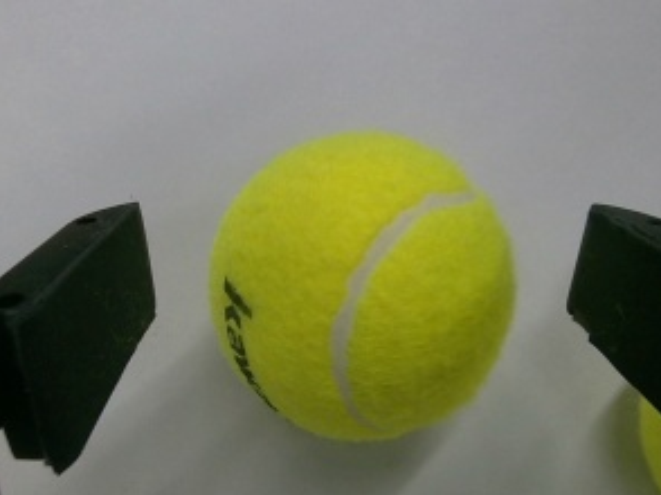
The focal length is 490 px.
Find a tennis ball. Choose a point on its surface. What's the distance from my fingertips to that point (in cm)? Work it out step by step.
Where the fingertips would meet: at (351, 248), depth: about 10.8 cm
Tennis ball: at (360, 284), depth: about 7.8 cm
Ahead = object depth - fingertip depth = 7.8 - 10.8 = -3.0 cm
Right of the fingertips: about 0.0 cm
Down from the fingertips: about 0.7 cm
Total distance = sqrt(ahead^2 + right^2 + down^2) = sqrt((-3.0)^2 + 0.0^2 + 0.7^2) = 3.1 cm
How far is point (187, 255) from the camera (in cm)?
14.4
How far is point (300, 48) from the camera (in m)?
0.18
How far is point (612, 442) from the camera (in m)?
0.13
